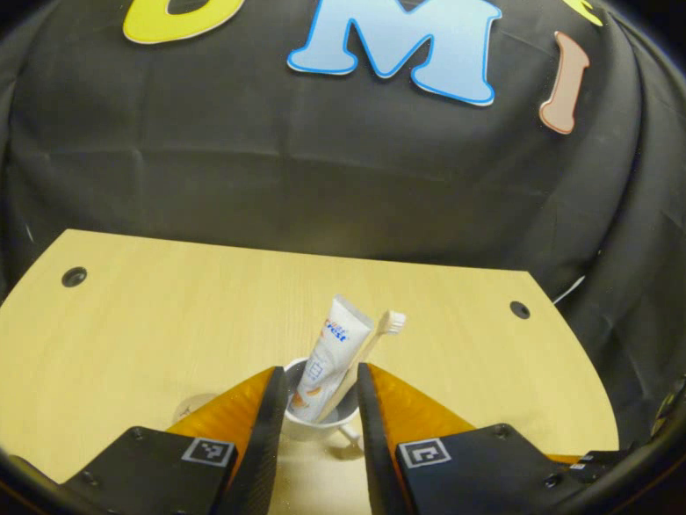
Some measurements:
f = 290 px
Prompt: What's the spatial distance between point (x=340, y=119) and the wooden desktop at (x=126, y=341), in centimeters? Round it. Tell me briefly.
Response: Just about 57 centimeters.

Prompt: Determine whether the wooden desktop at (x=126, y=341) is located at a distance greater than 13 centimeters from the camera.
Response: yes

Prompt: Tell me the distance from the viewpoint to point (x=430, y=75). I need it in centimeters. Round it. Tell me briefly.
Response: Its depth is about 41 centimeters.

